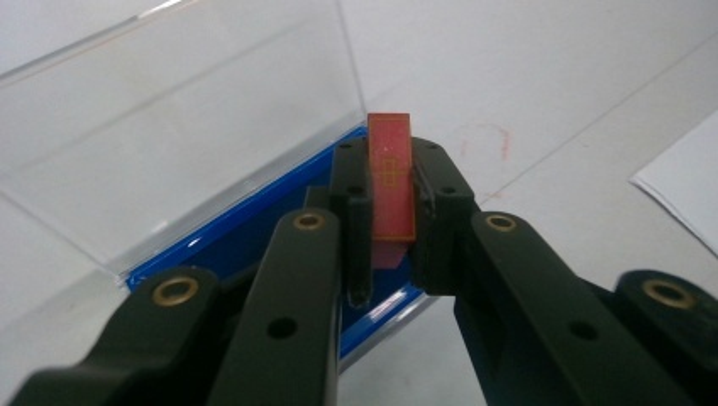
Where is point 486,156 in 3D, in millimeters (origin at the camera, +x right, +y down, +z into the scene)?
(70, -26, 200)

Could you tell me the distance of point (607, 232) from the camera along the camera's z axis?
0.601 feet

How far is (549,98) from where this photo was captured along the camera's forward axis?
21.6cm

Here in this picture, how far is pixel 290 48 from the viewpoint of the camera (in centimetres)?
22.9

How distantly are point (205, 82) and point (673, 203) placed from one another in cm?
26.5

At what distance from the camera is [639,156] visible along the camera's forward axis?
0.200 meters

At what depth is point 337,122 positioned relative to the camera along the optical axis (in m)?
0.208

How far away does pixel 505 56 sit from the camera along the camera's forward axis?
228mm

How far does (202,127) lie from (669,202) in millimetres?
253

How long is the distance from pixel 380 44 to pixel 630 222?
6.78 inches

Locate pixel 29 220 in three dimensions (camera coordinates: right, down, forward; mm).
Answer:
(-165, 9, 182)

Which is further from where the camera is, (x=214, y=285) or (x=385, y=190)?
(x=385, y=190)

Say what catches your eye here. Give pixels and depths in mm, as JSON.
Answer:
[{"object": "thin red card", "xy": [390, 181], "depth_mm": 101}]

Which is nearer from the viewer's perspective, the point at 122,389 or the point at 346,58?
the point at 122,389

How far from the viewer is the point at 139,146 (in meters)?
0.200

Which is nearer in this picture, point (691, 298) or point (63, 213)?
point (691, 298)

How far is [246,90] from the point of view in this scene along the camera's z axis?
0.216 metres

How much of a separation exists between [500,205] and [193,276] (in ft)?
0.525
